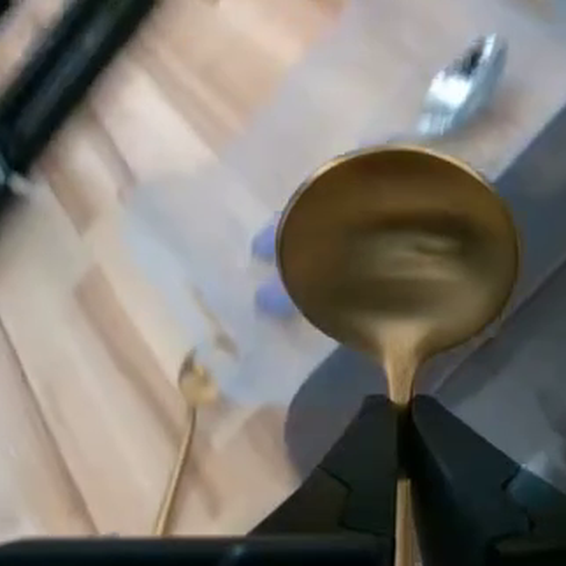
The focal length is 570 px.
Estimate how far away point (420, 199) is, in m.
0.103
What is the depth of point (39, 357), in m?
0.398
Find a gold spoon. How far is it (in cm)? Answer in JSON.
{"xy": [396, 234], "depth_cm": 10.4}
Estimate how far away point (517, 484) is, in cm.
7.1
